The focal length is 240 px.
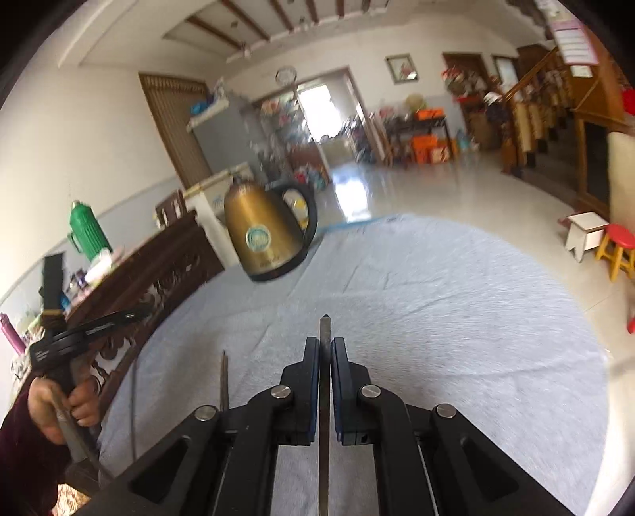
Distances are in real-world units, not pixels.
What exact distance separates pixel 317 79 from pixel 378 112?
1265 millimetres

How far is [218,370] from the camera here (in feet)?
1.139

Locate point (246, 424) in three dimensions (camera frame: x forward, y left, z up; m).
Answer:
(0.061, 0.022, -0.043)

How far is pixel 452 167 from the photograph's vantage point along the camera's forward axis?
288.3 cm

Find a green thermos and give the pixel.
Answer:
[87,232]

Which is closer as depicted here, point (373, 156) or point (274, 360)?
point (274, 360)

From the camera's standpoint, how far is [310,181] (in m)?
3.936

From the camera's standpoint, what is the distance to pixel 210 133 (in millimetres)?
2323

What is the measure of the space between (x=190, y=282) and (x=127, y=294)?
0.898 ft

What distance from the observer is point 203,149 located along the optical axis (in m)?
2.443

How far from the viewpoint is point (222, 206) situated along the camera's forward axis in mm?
1675

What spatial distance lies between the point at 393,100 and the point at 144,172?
4.014 meters

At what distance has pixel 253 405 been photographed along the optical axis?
7.0 cm

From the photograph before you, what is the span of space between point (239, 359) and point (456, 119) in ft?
16.512

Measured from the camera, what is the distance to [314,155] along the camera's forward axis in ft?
13.189

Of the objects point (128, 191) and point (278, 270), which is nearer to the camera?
point (278, 270)

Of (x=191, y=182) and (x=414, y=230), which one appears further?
(x=191, y=182)

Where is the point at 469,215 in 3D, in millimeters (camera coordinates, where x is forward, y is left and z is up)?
(1669, -1194, 525)
